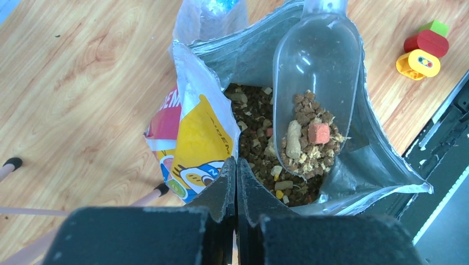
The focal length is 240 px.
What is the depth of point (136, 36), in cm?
41.5
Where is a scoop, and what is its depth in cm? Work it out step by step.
Pixel: (318, 52)
Edges: (274, 84), (356, 84)
Apparent size = 356 - 274 = 82 px
Physical size ~ 5.8 cm
Depth = focal length * physical size / apparent size = 240 * 5.8 / 82 = 17.0 cm
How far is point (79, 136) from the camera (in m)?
0.414
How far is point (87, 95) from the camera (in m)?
0.412
